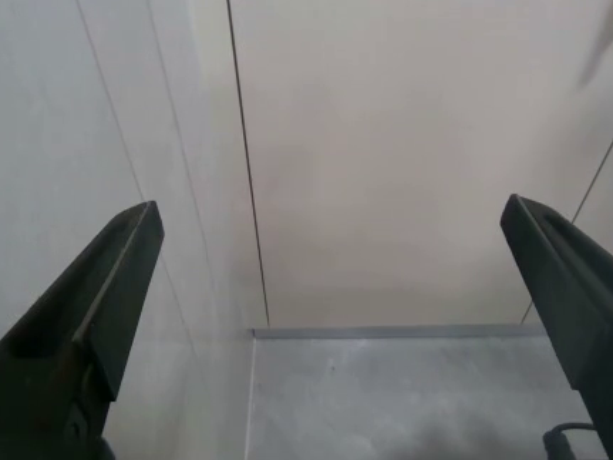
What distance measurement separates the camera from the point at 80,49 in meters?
0.183

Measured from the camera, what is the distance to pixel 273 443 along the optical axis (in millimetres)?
696

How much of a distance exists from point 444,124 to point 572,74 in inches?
4.89

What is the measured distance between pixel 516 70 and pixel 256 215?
31.1 centimetres

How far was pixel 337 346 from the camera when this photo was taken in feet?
2.640

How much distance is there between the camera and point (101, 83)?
0.203 m

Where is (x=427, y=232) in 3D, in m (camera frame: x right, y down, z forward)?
(0.151, 0.003, 0.586)

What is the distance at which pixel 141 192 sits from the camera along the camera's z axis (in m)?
0.257

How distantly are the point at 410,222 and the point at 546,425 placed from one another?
1.397 ft

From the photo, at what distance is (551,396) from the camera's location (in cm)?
75.0

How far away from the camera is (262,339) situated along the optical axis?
0.803 metres

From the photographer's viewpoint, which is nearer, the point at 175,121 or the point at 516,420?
the point at 175,121

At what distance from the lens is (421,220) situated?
0.570 metres

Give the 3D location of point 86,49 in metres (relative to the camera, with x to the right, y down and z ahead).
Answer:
(-0.090, -0.074, 0.188)

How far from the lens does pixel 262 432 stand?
70.6 centimetres

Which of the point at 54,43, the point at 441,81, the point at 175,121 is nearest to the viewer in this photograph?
the point at 54,43

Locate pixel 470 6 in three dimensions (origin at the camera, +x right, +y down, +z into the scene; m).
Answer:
(0.137, -0.187, 0.390)

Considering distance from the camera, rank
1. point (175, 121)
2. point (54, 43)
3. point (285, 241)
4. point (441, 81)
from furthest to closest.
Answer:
point (285, 241), point (441, 81), point (175, 121), point (54, 43)

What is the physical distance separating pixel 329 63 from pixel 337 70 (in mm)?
11

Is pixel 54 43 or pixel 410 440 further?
pixel 410 440

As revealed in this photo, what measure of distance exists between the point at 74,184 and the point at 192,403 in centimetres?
27.6

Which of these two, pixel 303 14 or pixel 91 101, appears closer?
pixel 91 101

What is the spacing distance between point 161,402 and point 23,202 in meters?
0.213
